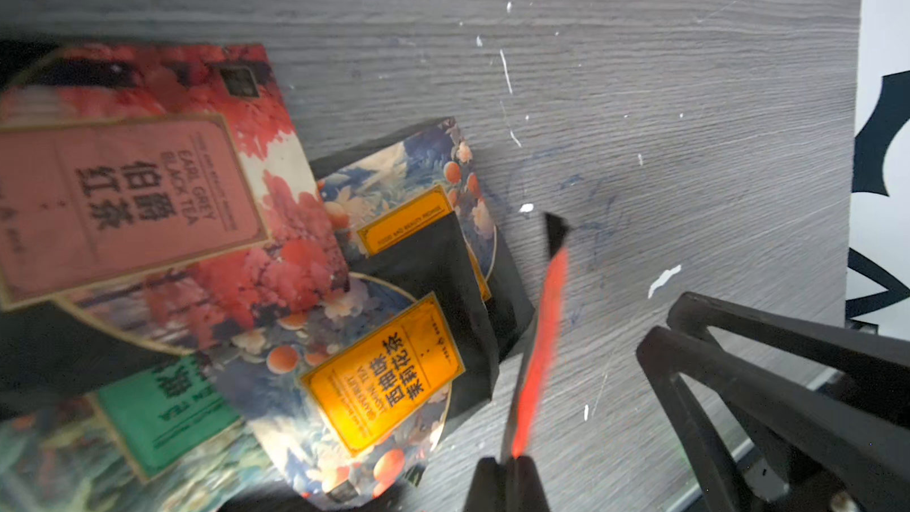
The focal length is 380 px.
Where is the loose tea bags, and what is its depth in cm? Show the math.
Position in the image: (379, 373)
Opposite edges: (334, 300), (427, 455)
Size in pixels = sqrt((427 - 334)**2 + (455 - 300)**2) = 181 px
Real size ~ 6.6 cm
Depth = focal length * real size / size in pixels = 380 * 6.6 / 181 = 13.9 cm
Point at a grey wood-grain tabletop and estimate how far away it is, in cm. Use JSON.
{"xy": [679, 85], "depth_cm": 22.2}
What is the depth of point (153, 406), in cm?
9.6
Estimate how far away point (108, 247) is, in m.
0.085
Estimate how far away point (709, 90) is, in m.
0.237
